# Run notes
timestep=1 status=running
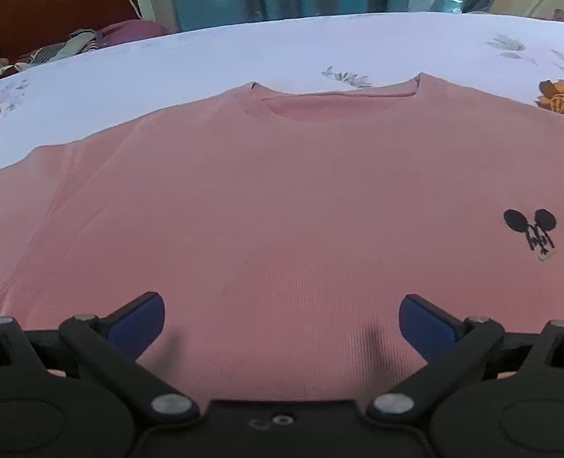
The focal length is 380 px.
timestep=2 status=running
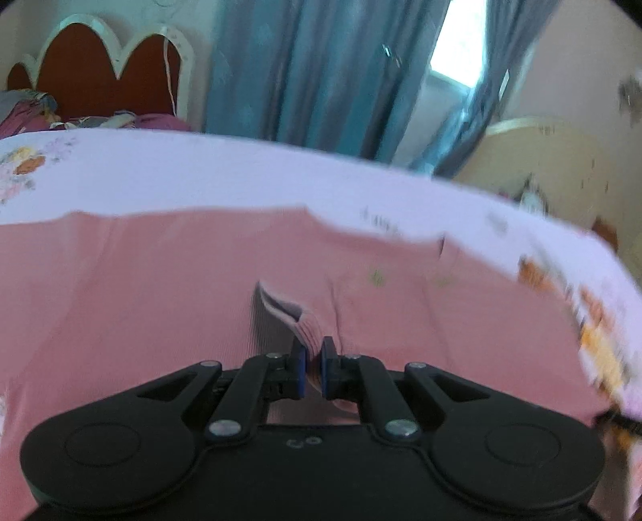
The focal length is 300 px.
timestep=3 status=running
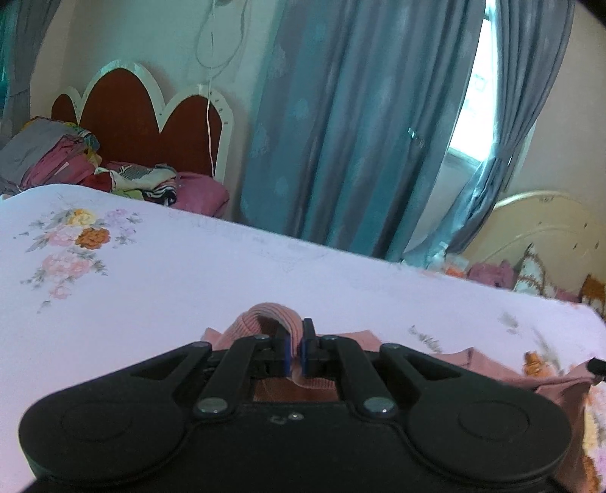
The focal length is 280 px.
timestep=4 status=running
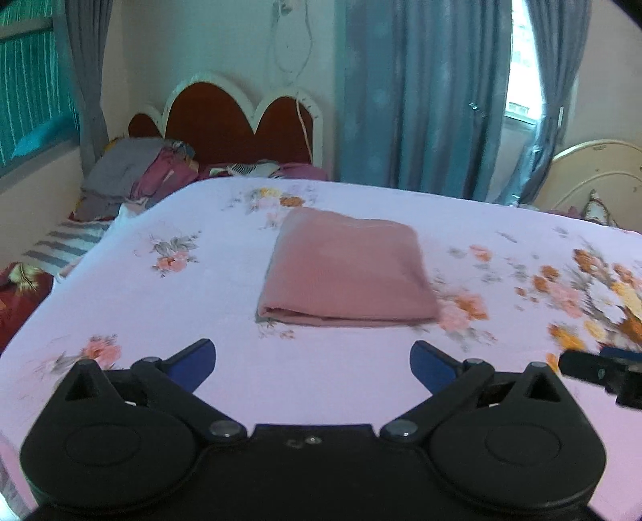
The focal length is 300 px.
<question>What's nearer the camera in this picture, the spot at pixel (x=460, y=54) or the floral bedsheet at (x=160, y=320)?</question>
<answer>The floral bedsheet at (x=160, y=320) is closer.</answer>
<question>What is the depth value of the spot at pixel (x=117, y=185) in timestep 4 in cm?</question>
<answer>Roughly 124.1 centimetres.</answer>
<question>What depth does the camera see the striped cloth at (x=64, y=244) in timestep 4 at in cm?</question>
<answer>It's roughly 104.7 centimetres from the lens.</answer>
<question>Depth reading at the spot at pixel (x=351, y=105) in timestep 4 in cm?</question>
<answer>About 129.7 centimetres from the camera.</answer>
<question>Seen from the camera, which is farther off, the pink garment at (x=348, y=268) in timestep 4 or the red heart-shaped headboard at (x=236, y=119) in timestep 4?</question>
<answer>That's the red heart-shaped headboard.</answer>
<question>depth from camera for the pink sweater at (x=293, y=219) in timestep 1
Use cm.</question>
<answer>24.2 centimetres, roughly.</answer>
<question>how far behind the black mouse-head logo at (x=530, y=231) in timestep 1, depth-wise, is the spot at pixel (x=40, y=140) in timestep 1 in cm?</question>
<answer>That's about 13.8 centimetres.</answer>
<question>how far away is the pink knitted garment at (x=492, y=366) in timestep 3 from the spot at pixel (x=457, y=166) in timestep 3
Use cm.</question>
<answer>I'd say 116.0 centimetres.</answer>
